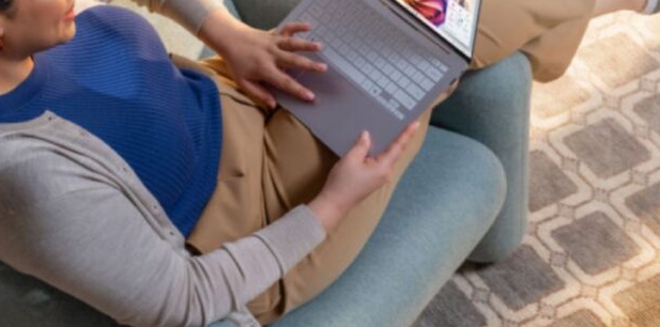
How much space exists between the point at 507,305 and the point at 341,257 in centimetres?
59

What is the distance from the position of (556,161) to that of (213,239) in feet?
3.36

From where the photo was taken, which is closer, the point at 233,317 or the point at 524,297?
the point at 233,317

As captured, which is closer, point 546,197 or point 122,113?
point 122,113

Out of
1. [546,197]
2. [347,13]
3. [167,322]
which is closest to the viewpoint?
[167,322]

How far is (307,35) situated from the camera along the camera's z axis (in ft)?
7.64

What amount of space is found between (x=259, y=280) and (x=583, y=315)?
2.77ft

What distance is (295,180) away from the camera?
88.5 inches

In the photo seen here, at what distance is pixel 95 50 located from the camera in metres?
2.08

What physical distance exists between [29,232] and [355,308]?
1.85ft

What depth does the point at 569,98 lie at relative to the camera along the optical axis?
3.07 meters

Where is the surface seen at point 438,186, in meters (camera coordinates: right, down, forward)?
(0.17, 0.04, 2.37)

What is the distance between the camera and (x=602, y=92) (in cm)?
307

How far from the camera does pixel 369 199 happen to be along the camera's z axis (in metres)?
2.25

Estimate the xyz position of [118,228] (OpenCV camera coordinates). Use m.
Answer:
(-0.27, 0.08, 1.91)

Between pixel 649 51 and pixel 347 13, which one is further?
pixel 649 51

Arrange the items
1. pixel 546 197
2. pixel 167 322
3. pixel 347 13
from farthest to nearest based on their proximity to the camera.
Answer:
pixel 546 197 → pixel 347 13 → pixel 167 322

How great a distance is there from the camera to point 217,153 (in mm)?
2199

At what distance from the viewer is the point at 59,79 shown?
1.99m

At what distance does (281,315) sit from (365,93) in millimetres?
358

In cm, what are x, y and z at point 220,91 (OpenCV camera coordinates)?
(-16, -11, 225)

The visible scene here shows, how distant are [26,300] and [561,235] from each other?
115cm

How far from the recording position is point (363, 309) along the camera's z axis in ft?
7.32
